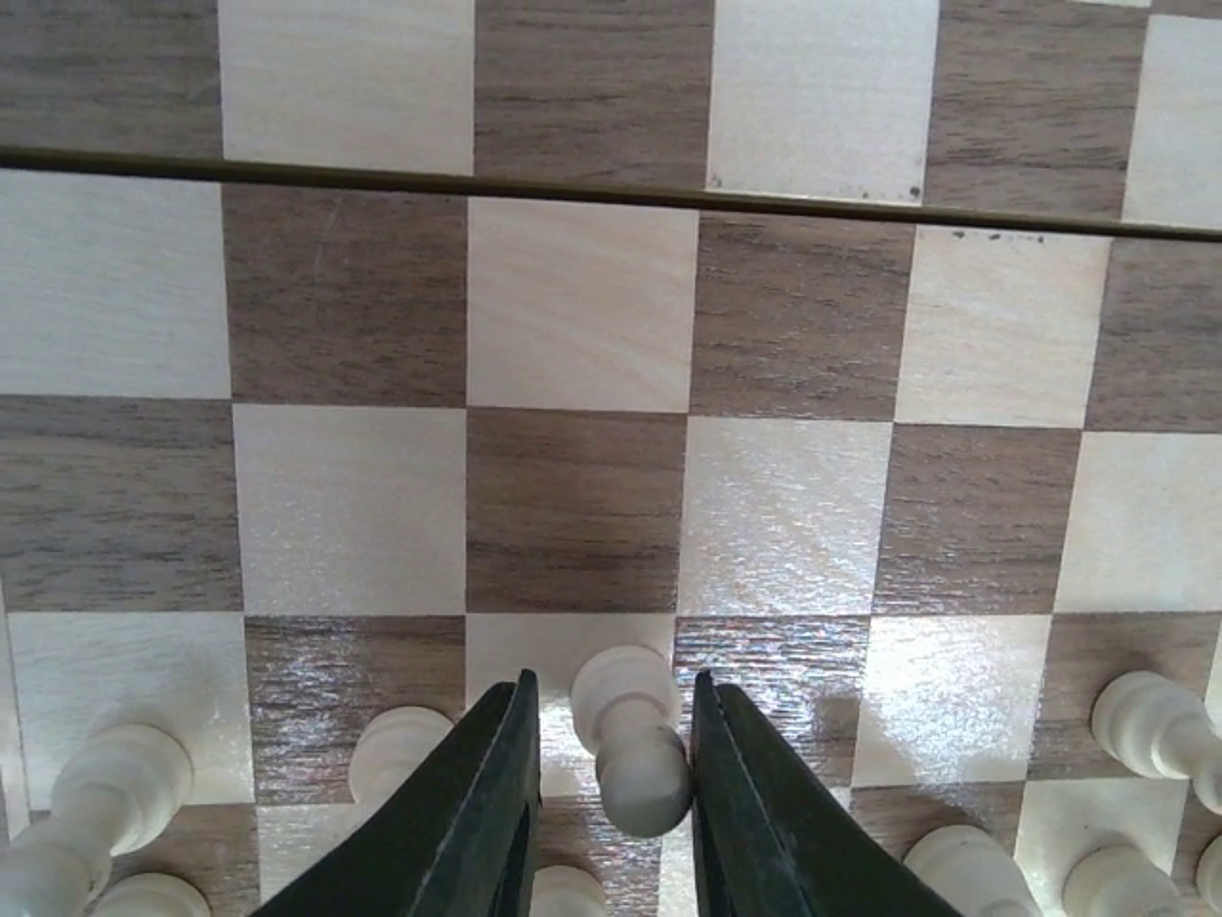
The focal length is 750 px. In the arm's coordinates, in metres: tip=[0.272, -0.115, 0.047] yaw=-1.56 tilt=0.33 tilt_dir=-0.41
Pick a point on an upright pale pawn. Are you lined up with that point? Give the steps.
Upright pale pawn: pixel (631, 734)
Going straight down, the gripper lands at: (618, 722)
Offset right in the picture: about 0.001 m
Offset up in the picture: about 0.002 m
Picture right, in the arm's axes = (cos(yaw), sin(yaw)) = (cos(-1.56), sin(-1.56)) = (0.011, -1.000)
Picture up, in the arm's axes = (-sin(yaw), cos(yaw)) = (1.000, 0.011)
Move = offset right * picture right + offset up * picture up = 0.001 * (0.011, -1.000) + 0.002 * (1.000, 0.011) = (0.002, -0.001) m
New position = tip + move = (0.272, -0.115) + (0.002, -0.001) = (0.274, -0.116) m
Length of the move = sqrt(0.002^2 + (-0.001)^2) = 0.002 m
Lined up (within 0.02 m)? 0.002 < 0.02, so yes
